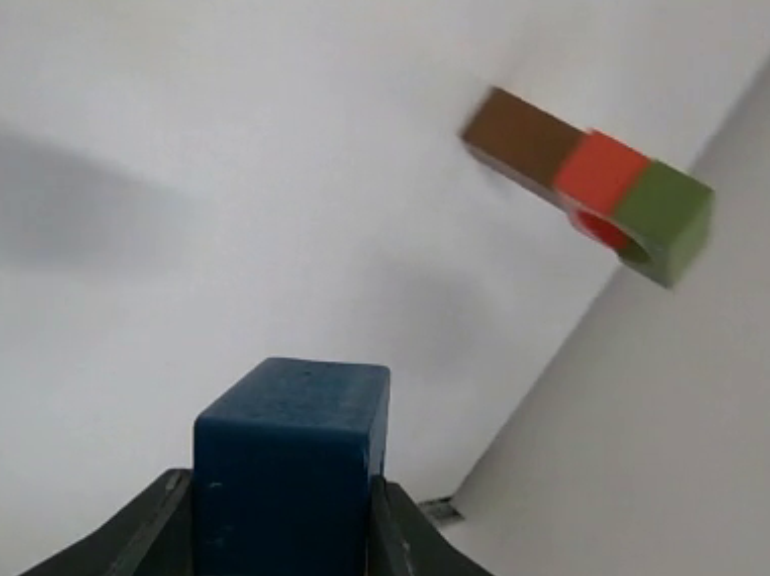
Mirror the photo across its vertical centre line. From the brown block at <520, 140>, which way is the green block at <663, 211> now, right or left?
left

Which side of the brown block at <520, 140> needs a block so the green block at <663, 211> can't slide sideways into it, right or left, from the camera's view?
right

